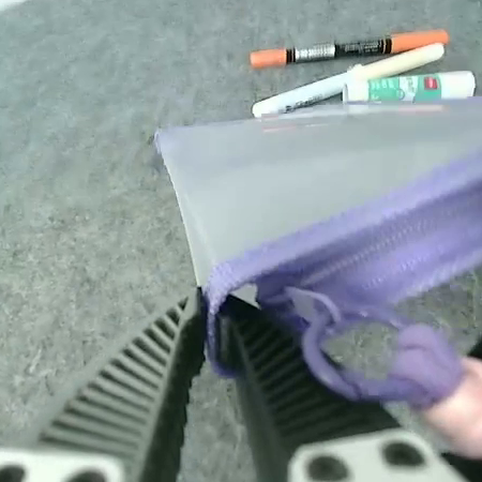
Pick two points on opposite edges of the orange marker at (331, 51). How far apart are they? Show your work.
Actual size ≈ 14.1 cm
Edge pixels: (251, 61), (448, 37)
Size in the image = √((448 - 251)² + (61 - 37)²) = 198 px
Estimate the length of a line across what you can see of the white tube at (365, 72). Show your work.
Actual size ≈ 14.2 cm
Edge pixels: (253, 113), (442, 46)
Size in the image = √((442 - 253)² + (113 - 46)²) = 201 px
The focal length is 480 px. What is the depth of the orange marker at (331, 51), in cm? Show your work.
Distance from the camera = focal length × actual size / size in the image = 480 × 14.1 / 198 = 34.2 cm
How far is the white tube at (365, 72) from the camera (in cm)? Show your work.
Distance from the camera = focal length × actual size / size in the image = 480 × 14.2 / 201 = 33.9 cm
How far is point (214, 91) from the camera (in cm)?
34.1
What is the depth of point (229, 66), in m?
0.35
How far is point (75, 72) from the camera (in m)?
0.36
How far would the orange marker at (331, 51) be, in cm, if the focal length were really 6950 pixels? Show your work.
Distance from the camera = focal length × actual size / size in the image = 6950 × 14.1 / 198 = 494.9 cm
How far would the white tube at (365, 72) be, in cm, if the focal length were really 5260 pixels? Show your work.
Distance from the camera = focal length × actual size / size in the image = 5260 × 14.2 / 201 = 371.6 cm
